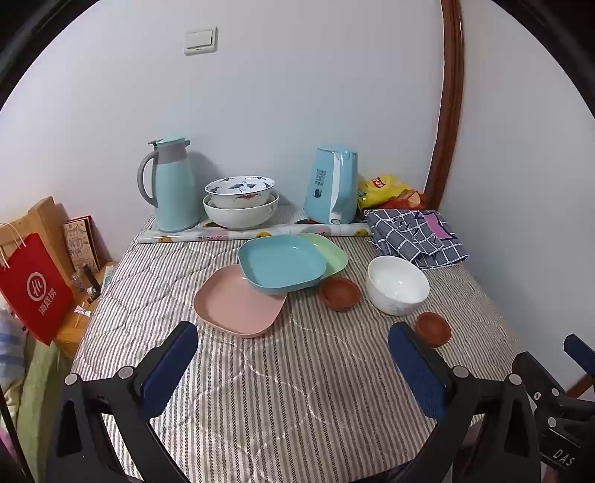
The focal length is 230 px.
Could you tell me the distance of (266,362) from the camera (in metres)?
0.295

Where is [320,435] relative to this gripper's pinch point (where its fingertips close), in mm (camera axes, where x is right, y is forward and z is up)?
(32, 84, -180)

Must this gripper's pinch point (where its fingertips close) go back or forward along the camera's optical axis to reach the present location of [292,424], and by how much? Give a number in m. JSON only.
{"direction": "forward", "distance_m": 0.096}

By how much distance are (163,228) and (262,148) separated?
0.350m

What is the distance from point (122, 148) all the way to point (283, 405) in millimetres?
767

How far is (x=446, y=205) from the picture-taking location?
69.0 cm

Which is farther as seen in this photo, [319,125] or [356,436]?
[319,125]

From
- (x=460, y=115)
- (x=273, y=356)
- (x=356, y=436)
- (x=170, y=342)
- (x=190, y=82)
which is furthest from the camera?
(x=460, y=115)

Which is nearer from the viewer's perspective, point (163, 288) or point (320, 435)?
point (320, 435)

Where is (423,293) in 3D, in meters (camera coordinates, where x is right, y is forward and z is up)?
(0.227, 0.351, -0.062)

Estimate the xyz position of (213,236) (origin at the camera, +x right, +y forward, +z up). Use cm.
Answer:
(-18.8, 51.2, 5.0)

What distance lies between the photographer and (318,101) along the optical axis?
533 mm

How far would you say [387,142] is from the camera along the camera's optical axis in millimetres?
629

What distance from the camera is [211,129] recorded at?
0.532 meters

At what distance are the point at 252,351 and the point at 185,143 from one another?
510 mm

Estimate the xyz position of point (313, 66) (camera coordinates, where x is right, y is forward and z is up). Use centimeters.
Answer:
(5.5, 46.8, 53.4)

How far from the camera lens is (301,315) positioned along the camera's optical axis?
0.369 meters

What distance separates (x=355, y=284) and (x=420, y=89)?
0.695 meters

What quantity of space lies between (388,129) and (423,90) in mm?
220

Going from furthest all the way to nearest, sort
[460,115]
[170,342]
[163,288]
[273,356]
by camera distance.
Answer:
[460,115] → [163,288] → [273,356] → [170,342]

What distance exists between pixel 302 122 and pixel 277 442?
2.306ft

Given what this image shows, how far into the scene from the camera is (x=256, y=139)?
575 millimetres

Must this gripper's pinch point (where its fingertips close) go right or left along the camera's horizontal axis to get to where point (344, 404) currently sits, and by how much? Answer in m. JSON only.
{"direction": "right", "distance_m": 0.067}

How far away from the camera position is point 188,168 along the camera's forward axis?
0.497 meters

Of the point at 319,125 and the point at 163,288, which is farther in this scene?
the point at 319,125

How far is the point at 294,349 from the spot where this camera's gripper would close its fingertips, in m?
0.209

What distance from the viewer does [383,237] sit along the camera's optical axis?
515 millimetres
